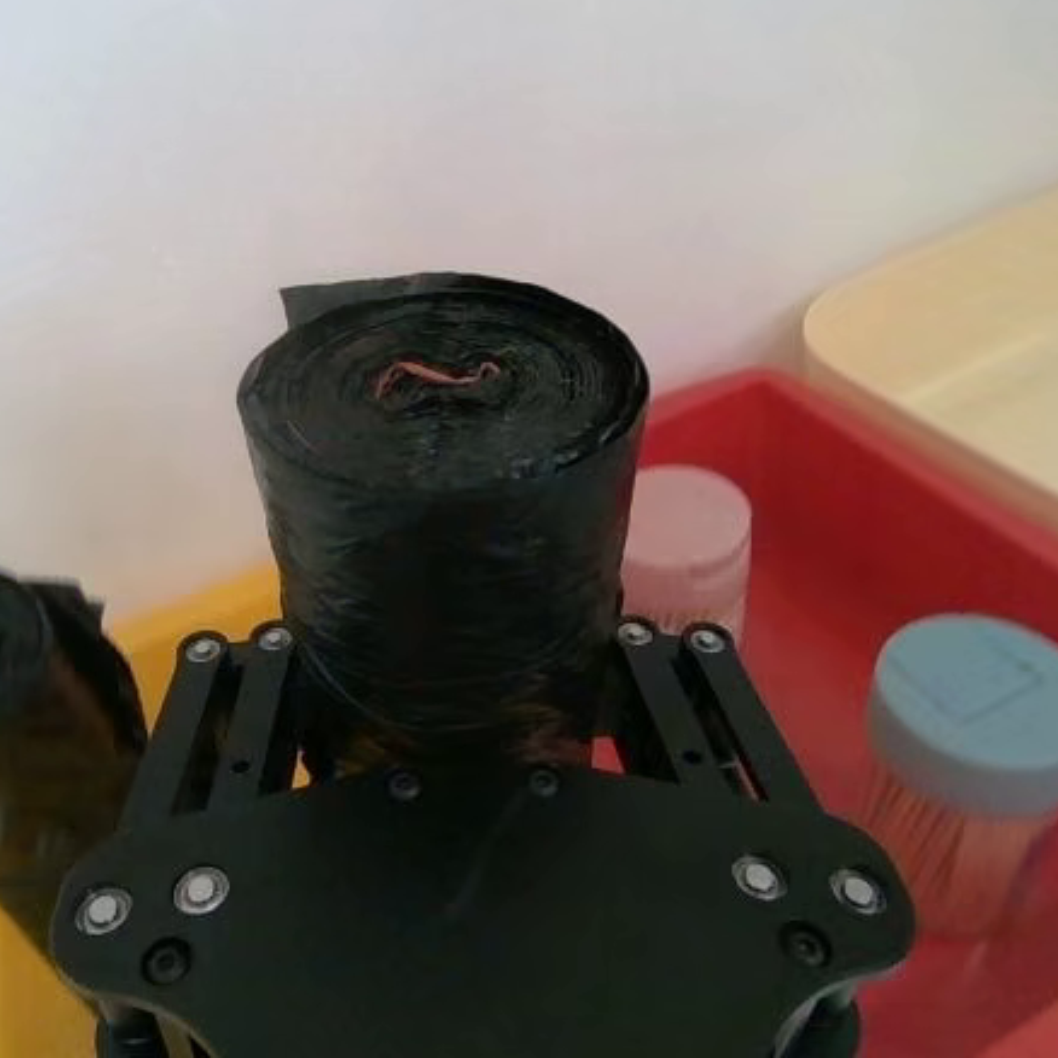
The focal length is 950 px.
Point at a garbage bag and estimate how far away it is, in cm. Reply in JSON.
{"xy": [443, 479], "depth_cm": 11.2}
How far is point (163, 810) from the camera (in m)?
0.129
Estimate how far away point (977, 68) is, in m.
0.451
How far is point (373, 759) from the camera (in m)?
0.144
